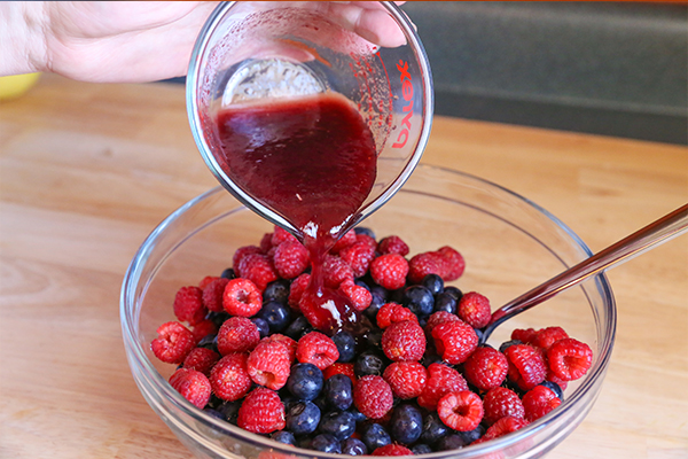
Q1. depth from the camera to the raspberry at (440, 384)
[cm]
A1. 40.3 cm

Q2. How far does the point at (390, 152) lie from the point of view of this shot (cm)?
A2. 42.1 cm

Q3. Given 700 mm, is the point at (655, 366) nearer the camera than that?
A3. yep

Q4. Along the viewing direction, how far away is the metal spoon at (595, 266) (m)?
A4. 0.399 m

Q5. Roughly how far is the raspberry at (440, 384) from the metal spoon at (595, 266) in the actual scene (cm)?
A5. 8.3 cm

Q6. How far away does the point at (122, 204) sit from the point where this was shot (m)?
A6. 0.556 m

